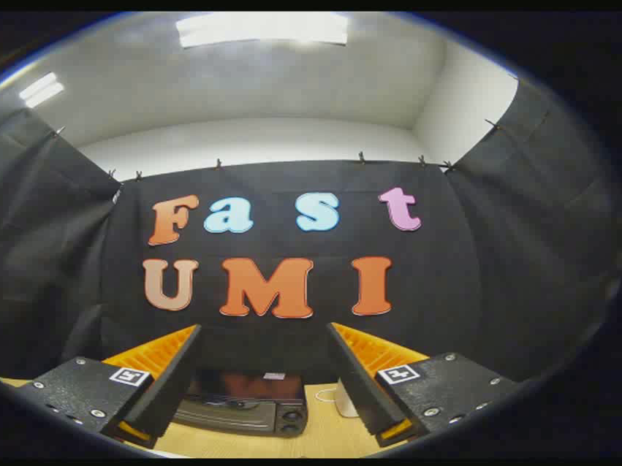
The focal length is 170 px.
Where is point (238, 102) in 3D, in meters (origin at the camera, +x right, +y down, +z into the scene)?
(-0.524, -1.186, 1.113)

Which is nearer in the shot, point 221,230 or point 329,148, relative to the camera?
point 221,230

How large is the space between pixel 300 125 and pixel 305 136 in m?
0.17

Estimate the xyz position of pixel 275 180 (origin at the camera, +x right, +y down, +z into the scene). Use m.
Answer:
(-0.173, -0.281, 0.854)

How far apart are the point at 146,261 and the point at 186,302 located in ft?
0.97

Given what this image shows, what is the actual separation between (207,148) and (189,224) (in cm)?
73.0

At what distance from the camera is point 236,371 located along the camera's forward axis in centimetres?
53.5

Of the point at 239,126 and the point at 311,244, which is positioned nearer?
the point at 311,244

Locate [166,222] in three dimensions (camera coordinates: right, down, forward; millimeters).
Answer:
(-686, -71, 605)

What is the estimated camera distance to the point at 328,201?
857mm

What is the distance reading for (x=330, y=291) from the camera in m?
0.73

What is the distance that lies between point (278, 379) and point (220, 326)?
0.37 meters

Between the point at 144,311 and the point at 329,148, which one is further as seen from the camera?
the point at 329,148

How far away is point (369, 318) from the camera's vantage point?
2.236ft

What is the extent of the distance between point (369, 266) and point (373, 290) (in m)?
0.11

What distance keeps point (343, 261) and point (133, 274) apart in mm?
1030

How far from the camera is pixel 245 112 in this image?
125.0 centimetres

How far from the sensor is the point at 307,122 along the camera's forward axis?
1.48 m

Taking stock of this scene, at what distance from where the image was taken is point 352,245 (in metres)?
0.80

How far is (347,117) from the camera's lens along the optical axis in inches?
63.37

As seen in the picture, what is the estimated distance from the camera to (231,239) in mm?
708
